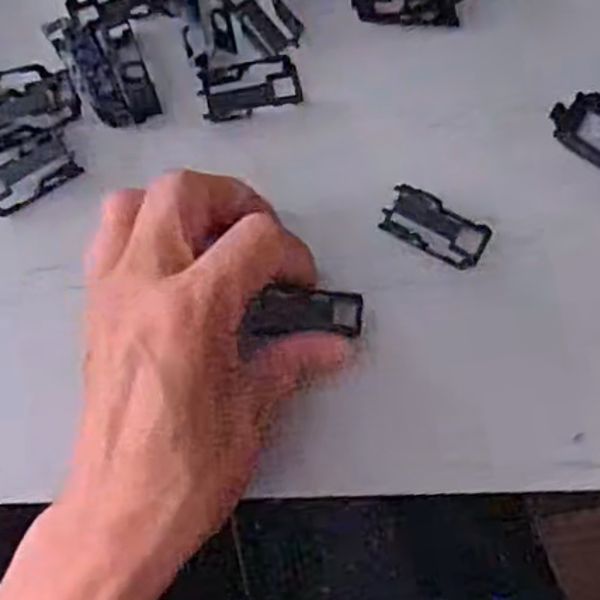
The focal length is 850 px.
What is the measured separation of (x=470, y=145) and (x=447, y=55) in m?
0.039

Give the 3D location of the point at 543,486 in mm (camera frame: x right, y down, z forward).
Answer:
(90, 69, 321)

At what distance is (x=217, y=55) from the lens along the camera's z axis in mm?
336

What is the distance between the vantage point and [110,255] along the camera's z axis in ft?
0.930

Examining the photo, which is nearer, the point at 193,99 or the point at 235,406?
the point at 235,406

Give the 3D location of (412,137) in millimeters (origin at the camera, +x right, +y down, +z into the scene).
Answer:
(46, -66, 344)

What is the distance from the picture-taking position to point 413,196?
0.328 metres

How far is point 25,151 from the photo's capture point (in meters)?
0.330

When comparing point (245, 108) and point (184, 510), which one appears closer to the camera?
point (184, 510)

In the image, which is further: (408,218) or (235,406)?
(408,218)

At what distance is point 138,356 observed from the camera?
265mm

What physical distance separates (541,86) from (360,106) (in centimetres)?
7.3

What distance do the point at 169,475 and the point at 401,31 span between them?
7.90 inches

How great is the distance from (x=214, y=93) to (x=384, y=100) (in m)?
0.069

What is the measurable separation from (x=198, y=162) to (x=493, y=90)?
12.3cm

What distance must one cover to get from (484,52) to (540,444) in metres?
0.157

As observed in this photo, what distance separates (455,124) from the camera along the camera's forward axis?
345 millimetres

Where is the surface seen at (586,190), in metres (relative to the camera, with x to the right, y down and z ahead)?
(0.112, -0.043, 0.333)

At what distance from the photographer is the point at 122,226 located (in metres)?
0.287

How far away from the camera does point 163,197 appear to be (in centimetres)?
28.8

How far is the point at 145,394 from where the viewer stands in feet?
0.868
